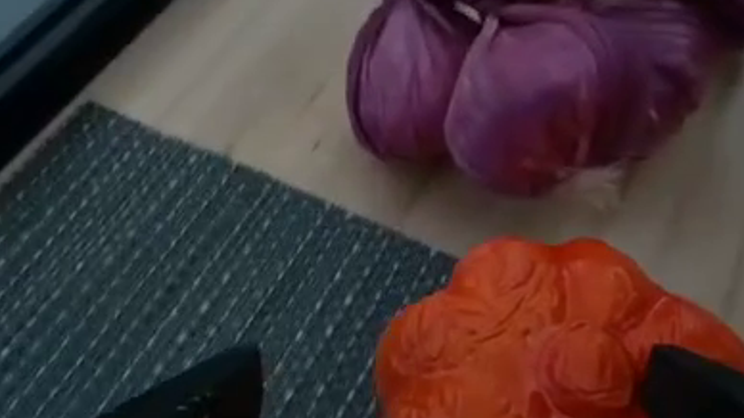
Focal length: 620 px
Query: Looking at the gripper, is the red-orange pepper at x=551, y=409 off to its left or its right?
Result: right
